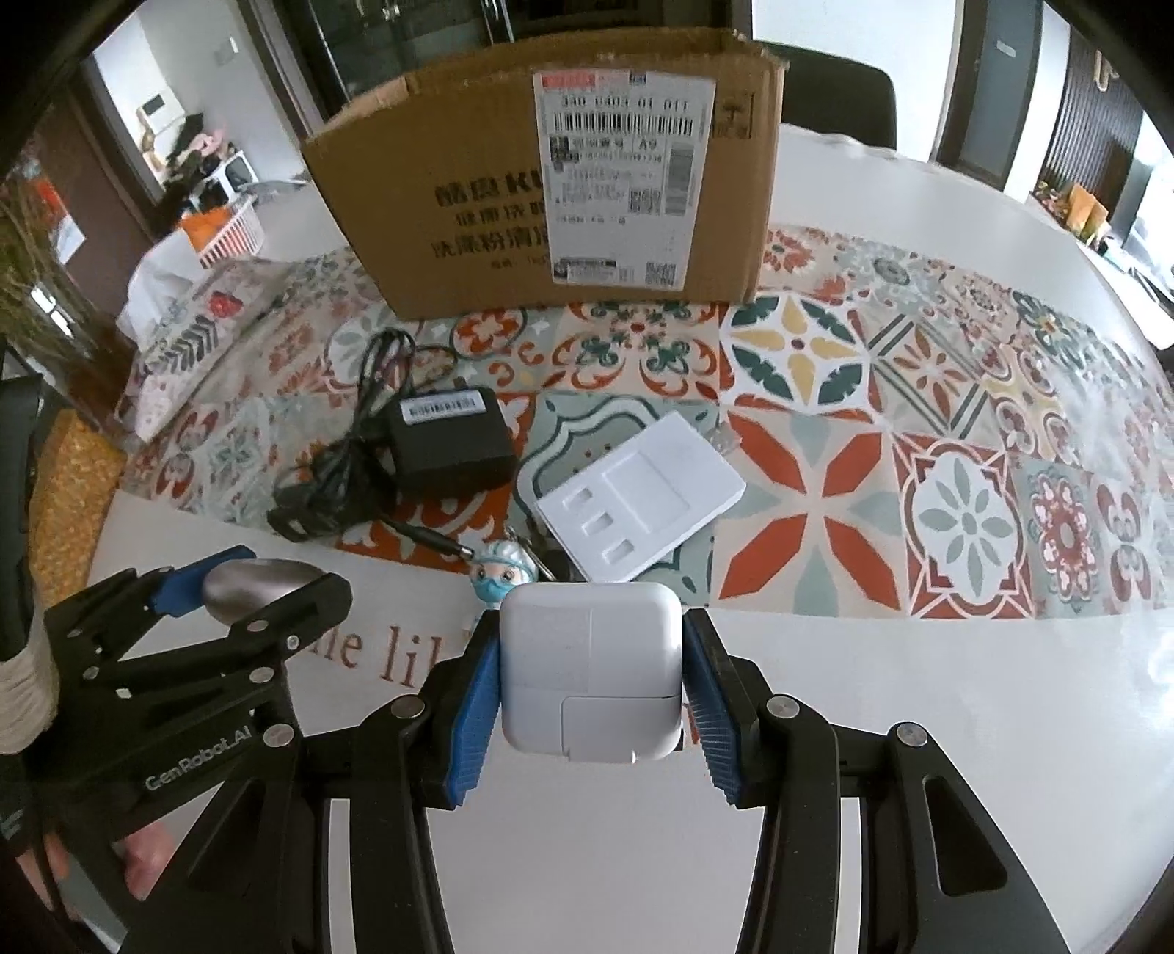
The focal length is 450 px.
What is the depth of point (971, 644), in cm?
14.8
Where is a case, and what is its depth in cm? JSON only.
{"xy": [253, 580], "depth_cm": 13.5}
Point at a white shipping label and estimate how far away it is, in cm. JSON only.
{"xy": [624, 169], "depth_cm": 16.4}
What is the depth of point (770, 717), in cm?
7.0
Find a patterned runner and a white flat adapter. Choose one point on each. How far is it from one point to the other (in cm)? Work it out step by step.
Patterned runner: pixel (844, 456), depth ~ 19.5 cm
White flat adapter: pixel (635, 500), depth ~ 18.2 cm
Gap in the image plane ~ 10.7 cm
Depth gap = 19.5 - 18.2 = 1.3 cm
Distance = sqrt(gap in the image plane**2 + depth gap**2) = sqrt(10.7**2 + 1.3**2) = 10.8 cm
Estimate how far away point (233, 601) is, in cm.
13.3
